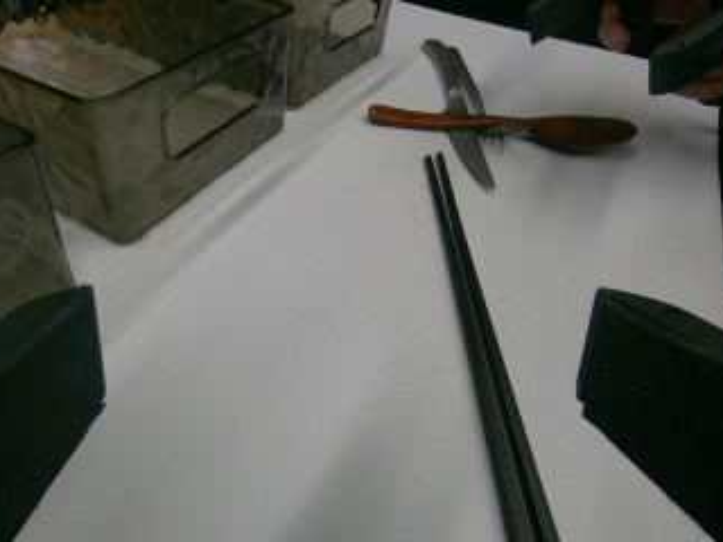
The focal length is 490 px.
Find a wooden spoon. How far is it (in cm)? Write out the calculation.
Pixel: (577, 134)
Edges: (369, 113), (629, 139)
Apparent span = √((629 - 369)² + (139 - 113)²) = 261 px
Real span ≈ 17.6 cm
Distance from the camera = focal length × real span / apparent span = 490 × 17.6 / 261 = 33.0 cm
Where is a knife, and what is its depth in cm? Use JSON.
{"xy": [466, 145], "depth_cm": 32.8}
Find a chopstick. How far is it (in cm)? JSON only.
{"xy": [527, 513], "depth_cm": 16.3}
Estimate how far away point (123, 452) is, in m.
0.171
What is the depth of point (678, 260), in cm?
26.4
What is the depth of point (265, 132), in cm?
30.8
